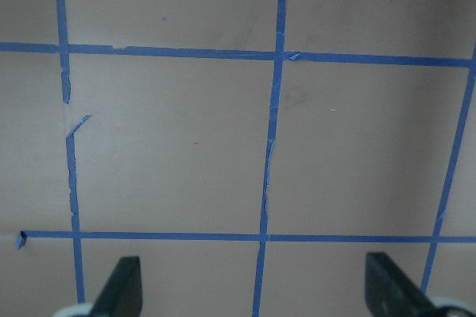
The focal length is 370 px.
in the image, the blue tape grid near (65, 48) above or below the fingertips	Above
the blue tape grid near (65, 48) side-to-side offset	Left by 192 millimetres
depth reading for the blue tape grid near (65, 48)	415 millimetres
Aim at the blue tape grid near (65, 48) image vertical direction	Up
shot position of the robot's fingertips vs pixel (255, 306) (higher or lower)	Higher
